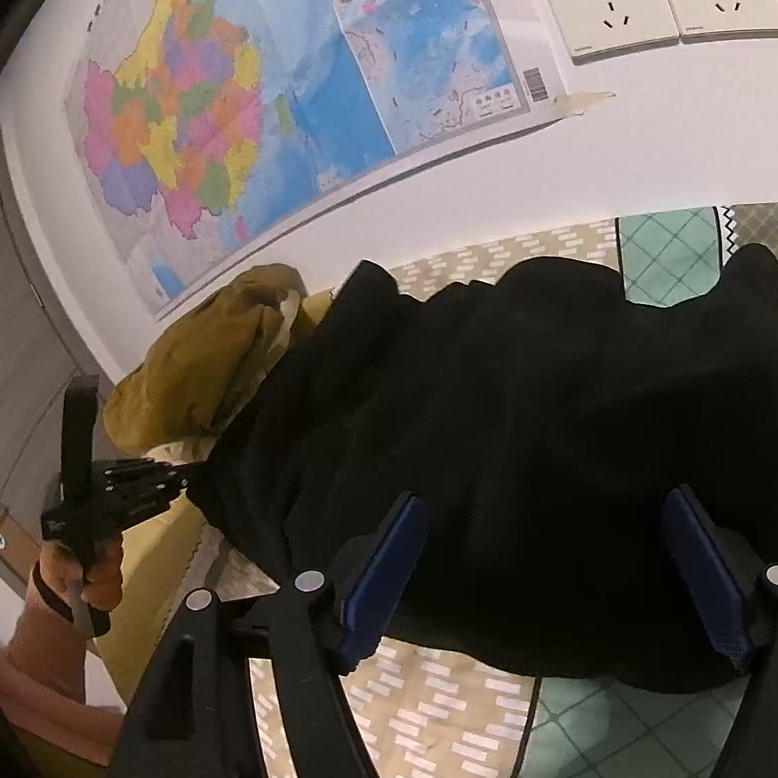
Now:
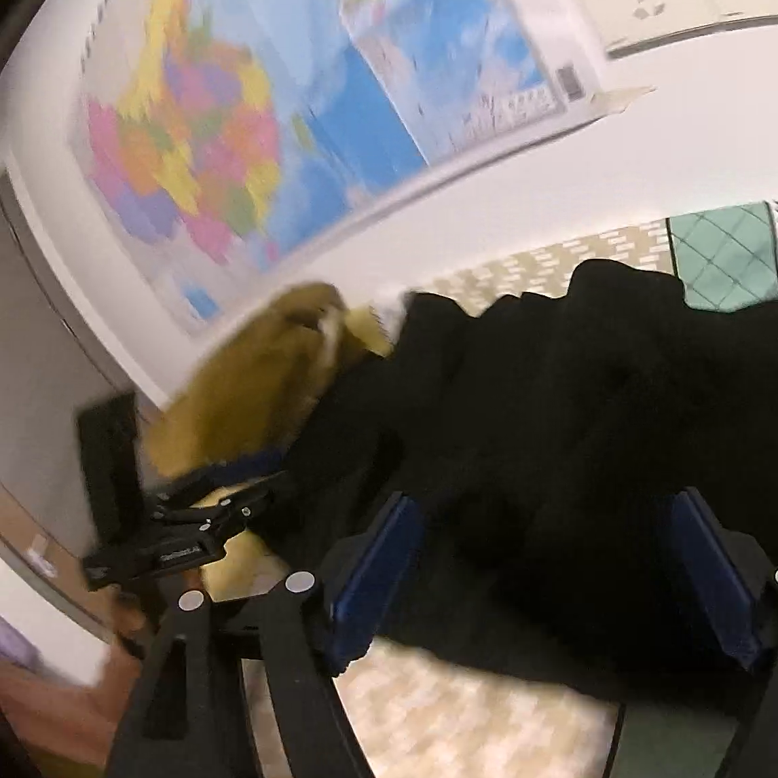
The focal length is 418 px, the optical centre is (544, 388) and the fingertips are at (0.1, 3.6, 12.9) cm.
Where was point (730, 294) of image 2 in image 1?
[672, 291]
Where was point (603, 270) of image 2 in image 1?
[551, 265]
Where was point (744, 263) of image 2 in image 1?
[688, 263]
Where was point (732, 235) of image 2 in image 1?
[677, 236]
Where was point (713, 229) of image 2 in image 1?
[659, 230]
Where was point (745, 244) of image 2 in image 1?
[690, 245]
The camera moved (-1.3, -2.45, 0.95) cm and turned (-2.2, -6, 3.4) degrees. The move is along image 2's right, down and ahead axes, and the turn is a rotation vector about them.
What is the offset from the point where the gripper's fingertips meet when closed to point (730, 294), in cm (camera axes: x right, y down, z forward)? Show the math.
In image 1: (672, 291)
Lens distortion: too large to triangulate
Depth by eye ≈ 30.7 cm
Right of the camera ≈ 15.0 cm
Down from the camera ≈ -7.5 cm
Offset = (right, down, depth) − fingertips = (15.0, -7.5, 30.7) − (0.1, 3.6, 12.9) = (14.9, -11.1, 17.8) cm
Between the fingers? no
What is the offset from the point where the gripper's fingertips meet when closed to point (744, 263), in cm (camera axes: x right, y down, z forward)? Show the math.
In image 1: (688, 263)
Lens distortion: too large to triangulate
Depth by eye ≈ 29.3 cm
Right of the camera ≈ 15.8 cm
Down from the camera ≈ -9.9 cm
Offset = (right, down, depth) − fingertips = (15.8, -9.9, 29.3) − (0.1, 3.6, 12.9) = (15.7, -13.5, 16.4) cm
Between the fingers? no
